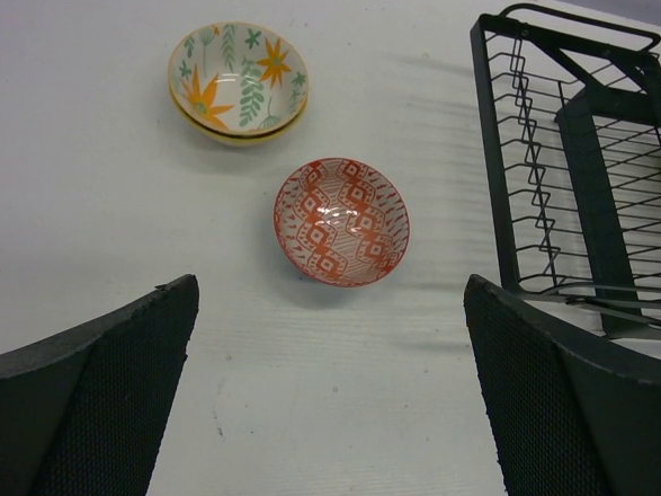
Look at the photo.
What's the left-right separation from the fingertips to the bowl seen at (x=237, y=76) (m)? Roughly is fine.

0.10 m left

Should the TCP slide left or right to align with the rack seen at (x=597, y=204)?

Right

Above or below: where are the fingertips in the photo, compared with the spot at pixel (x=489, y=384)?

Above

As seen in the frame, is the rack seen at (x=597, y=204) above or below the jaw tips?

Above

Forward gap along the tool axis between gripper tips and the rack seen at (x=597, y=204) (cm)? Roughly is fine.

Approximately 24 cm

